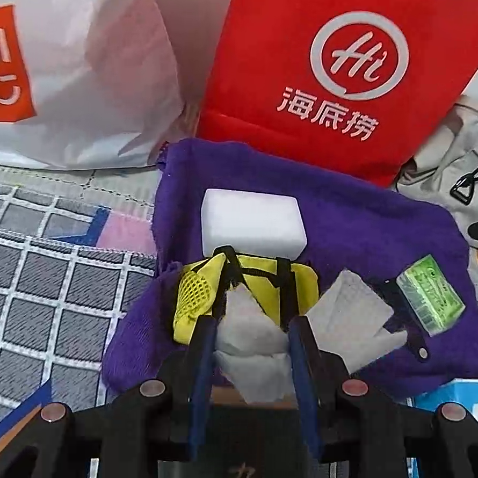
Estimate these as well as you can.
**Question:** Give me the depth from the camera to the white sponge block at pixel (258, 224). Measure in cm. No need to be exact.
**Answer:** 25 cm

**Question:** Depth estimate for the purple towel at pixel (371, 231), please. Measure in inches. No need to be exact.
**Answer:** 13 in

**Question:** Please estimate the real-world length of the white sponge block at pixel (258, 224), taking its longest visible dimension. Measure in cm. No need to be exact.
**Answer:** 8 cm

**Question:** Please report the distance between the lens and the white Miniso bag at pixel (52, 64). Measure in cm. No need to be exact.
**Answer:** 15 cm

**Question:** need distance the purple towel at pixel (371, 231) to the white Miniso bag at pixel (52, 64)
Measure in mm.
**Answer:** 328 mm

